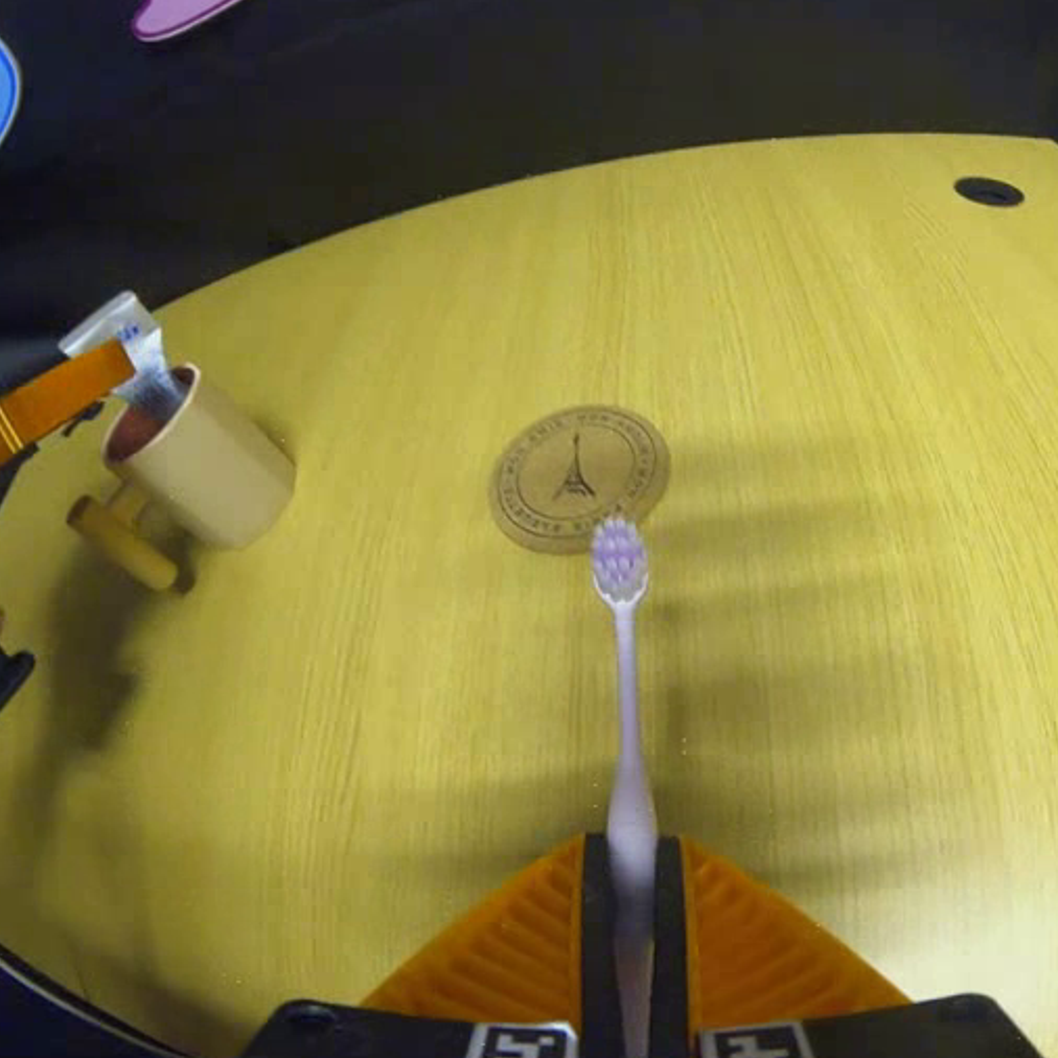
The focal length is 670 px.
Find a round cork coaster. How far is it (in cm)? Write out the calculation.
Pixel: (578, 471)
Edges: (499, 521), (656, 430)
Size in pixels = sqrt((656 - 499)^2 + (521 - 430)^2) = 181 px
Actual size: about 9.2 cm
Distance = focal length * actual size / size in pixels = 670 * 9.2 / 181 = 34.1 cm
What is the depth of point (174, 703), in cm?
31.7
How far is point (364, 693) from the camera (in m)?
0.290
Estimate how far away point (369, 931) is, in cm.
23.1
